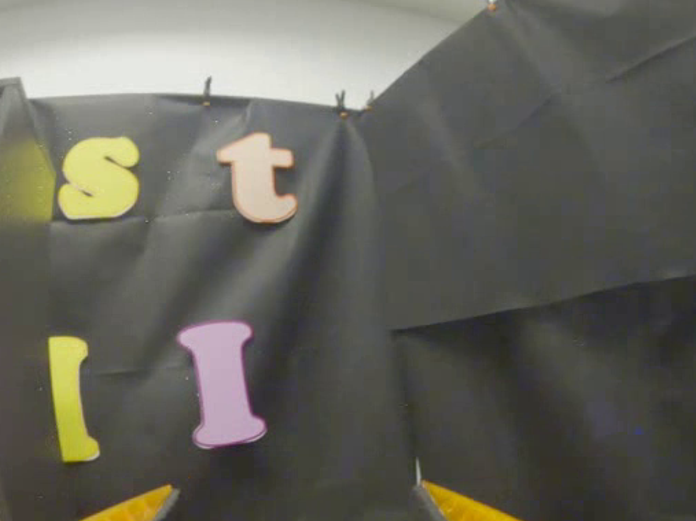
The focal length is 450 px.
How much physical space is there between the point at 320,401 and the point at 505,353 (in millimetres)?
448

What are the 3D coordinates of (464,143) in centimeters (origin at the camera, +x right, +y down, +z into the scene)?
(24.6, -28.7, 89.7)

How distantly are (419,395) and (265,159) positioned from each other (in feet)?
2.52

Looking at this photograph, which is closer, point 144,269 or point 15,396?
point 15,396

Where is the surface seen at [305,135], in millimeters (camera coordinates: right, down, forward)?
(-107, -400, 1195)

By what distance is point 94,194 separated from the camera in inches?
37.04

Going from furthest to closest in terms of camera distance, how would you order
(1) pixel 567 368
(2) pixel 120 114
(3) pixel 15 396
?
1. (2) pixel 120 114
2. (1) pixel 567 368
3. (3) pixel 15 396

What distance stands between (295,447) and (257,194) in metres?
0.70

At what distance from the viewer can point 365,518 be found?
94.0cm

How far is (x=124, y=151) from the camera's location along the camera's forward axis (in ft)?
3.28

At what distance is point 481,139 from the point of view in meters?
0.86

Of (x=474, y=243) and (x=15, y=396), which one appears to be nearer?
(x=15, y=396)

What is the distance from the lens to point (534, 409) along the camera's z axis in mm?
753

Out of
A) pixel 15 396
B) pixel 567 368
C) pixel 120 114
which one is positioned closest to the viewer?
pixel 15 396

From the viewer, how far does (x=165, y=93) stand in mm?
1101

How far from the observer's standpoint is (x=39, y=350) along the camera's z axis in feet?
1.83

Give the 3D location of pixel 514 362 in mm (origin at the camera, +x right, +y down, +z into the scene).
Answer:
(326, 213, 807)

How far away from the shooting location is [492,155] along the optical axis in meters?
0.83

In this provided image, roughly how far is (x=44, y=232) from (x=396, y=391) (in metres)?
0.85

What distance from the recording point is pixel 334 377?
3.355 ft

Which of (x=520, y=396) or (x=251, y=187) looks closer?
(x=520, y=396)

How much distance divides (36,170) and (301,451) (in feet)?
2.84

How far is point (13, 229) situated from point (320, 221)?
2.473 feet
